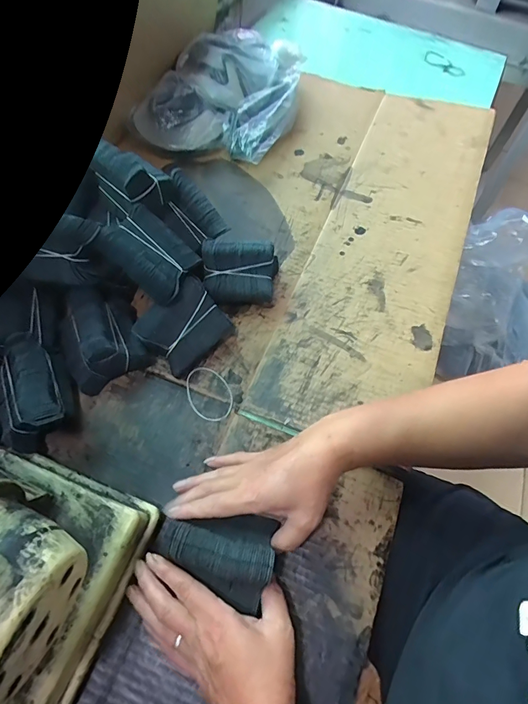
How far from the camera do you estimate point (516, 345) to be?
45.18 inches

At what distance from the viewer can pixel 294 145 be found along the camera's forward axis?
2.289ft

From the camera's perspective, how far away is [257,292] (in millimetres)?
499

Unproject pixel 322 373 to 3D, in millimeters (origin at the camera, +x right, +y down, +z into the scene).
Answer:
(70, 25, 482)

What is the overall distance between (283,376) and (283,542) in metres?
0.19

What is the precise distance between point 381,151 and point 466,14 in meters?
0.86

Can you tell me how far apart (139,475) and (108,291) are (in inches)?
8.53

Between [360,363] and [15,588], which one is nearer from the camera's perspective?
[15,588]

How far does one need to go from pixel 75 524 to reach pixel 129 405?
0.467ft

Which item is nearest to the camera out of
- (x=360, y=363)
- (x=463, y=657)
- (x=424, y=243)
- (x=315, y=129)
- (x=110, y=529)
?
(x=463, y=657)

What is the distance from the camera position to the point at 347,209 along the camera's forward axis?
62.3 centimetres

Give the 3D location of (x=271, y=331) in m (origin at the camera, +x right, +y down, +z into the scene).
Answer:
(0.010, -0.026, 0.517)

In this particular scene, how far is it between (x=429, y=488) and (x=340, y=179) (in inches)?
19.09

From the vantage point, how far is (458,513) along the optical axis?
16.76 inches

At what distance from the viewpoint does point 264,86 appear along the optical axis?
2.349ft

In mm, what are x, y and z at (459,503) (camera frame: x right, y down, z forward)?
(210, 163, 436)

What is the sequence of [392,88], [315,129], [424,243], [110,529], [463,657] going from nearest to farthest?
[463,657] < [110,529] < [424,243] < [315,129] < [392,88]

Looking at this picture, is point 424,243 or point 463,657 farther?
point 424,243

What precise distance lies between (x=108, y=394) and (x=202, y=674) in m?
0.28

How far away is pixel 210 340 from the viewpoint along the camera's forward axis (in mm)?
481

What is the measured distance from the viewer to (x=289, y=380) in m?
0.48

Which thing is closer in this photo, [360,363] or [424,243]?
[360,363]

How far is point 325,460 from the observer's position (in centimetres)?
34.9
